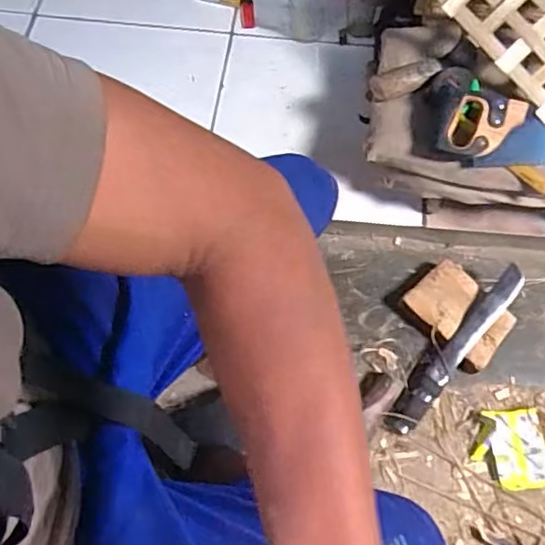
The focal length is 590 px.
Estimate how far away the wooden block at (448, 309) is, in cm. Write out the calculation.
Edges: (420, 277), (498, 350)
Actual size ~ 18.0 cm
Size in the image = sqrt((498 - 420)**2 + (350 - 277)**2) = 107 px
Distance from the camera = focal length * actual size / size in the image = 590 * 18.0 / 107 = 99.3 cm
